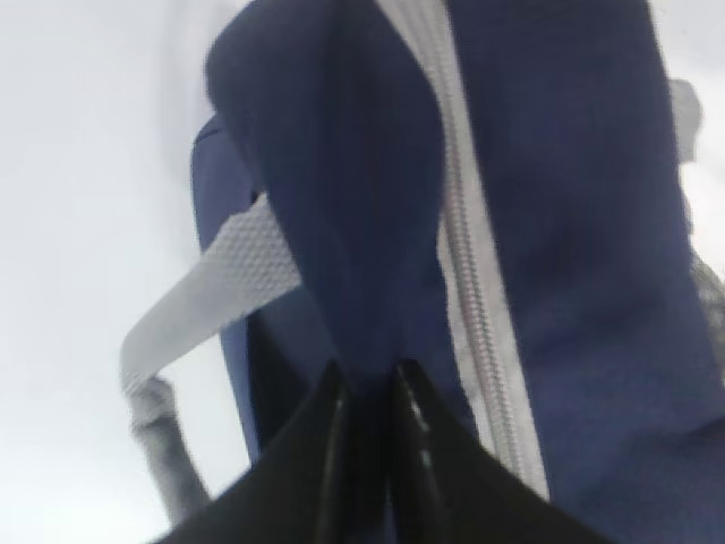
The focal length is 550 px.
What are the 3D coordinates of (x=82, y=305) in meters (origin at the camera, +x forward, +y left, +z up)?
(0.284, 0.144, -0.025)

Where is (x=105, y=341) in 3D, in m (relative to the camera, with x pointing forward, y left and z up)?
(0.285, 0.132, -0.043)

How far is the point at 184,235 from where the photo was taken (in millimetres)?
289

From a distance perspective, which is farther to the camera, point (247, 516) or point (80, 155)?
point (80, 155)

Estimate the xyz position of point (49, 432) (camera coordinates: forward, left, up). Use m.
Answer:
(0.282, 0.159, -0.088)

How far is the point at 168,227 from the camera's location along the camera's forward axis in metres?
0.29

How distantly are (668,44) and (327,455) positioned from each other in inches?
12.81

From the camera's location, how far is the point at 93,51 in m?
0.29

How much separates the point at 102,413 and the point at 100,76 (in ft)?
0.56

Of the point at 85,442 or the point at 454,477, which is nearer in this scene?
the point at 454,477

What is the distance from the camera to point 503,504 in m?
0.07

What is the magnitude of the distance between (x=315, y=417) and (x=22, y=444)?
26.1 centimetres

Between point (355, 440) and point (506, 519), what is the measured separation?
0.04 meters

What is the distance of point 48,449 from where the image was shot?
0.28 meters

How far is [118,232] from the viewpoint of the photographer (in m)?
0.29

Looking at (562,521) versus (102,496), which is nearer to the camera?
(562,521)

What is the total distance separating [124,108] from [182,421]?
0.16 meters

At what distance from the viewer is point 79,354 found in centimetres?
28.4

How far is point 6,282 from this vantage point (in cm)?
28.2

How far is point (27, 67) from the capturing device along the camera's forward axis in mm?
283

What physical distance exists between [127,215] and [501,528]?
268 mm
